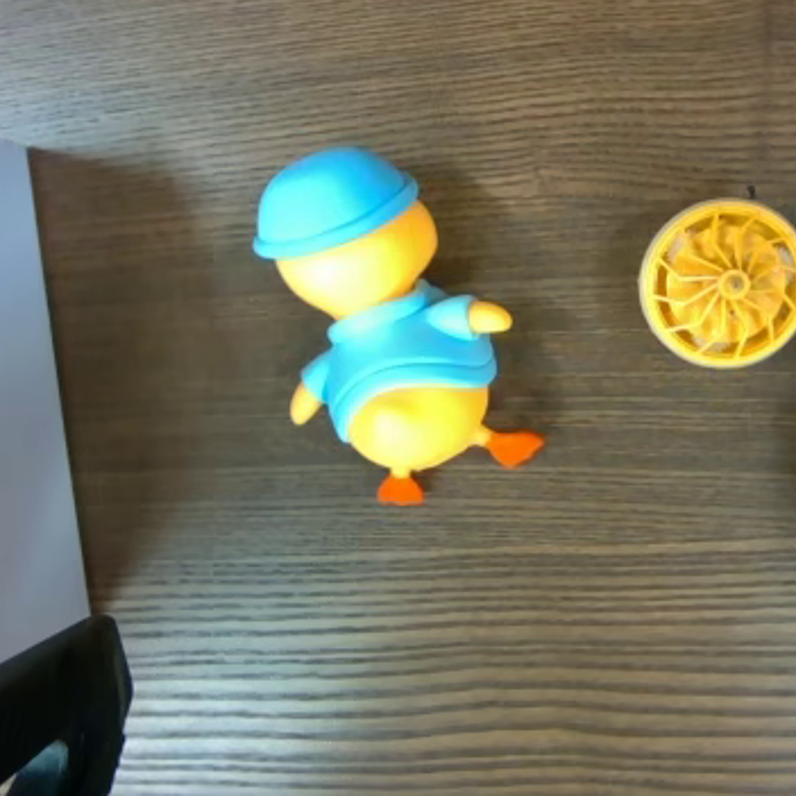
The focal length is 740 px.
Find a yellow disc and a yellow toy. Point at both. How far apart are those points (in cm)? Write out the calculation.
Yellow disc: pixel (726, 277), depth ≈ 21.8 cm
Yellow toy: pixel (400, 377), depth ≈ 21.6 cm
Difference across the image ≈ 10.1 cm
Depth difference = 21.8 - 21.6 = 0.2 cm
Distance = √(difference across the image² + depth difference²) = √(10.1² + 0.2²) = 10.1 cm
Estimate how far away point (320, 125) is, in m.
0.26
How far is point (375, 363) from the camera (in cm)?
22.1
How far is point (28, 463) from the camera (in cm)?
26.2
